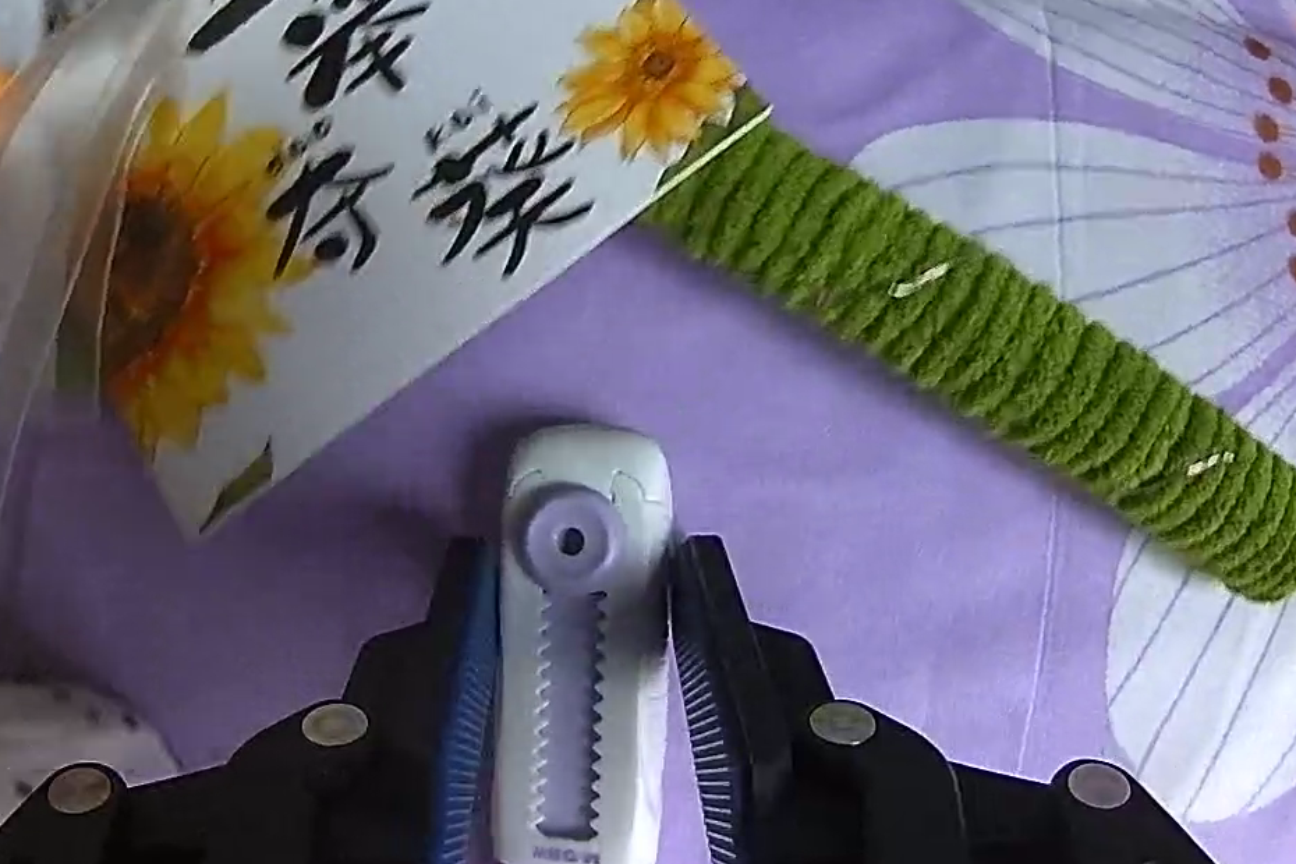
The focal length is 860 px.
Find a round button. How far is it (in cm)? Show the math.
Pixel: (570, 534)
Endpoints: (570, 484), (570, 594)
Size in pixels = 594 − 484 = 110 px
Physical size ≈ 1.5 cm
Depth = focal length × physical size / size in pixels = 860 × 1.5 / 110 = 11.7 cm
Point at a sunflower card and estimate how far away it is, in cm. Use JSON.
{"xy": [407, 113], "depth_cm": 12.5}
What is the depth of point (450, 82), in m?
0.12
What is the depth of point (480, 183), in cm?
12.1
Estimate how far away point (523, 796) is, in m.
0.11
